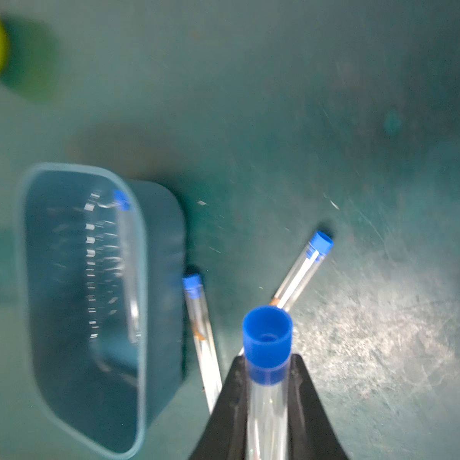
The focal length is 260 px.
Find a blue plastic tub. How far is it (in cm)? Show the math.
Pixel: (100, 227)
Opposite edges: (24, 310), (183, 312)
Apparent span = √((183 - 24)² + (312 - 310)²) = 159 px
Physical span ≈ 17.1 cm
Distance from the camera = focal length · physical span / apparent span = 260 · 17.1 / 159 = 28.0 cm
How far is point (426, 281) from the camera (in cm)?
18.4
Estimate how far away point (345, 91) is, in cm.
19.3
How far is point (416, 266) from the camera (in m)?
0.19
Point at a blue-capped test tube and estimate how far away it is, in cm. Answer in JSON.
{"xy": [192, 281], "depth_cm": 25.1}
